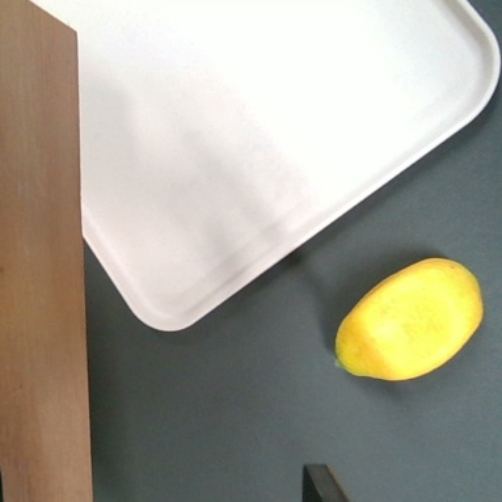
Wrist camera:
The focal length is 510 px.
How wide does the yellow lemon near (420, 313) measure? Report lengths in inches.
2.1 in
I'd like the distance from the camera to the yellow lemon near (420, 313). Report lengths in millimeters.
268 mm
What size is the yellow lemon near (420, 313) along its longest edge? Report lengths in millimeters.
80 mm
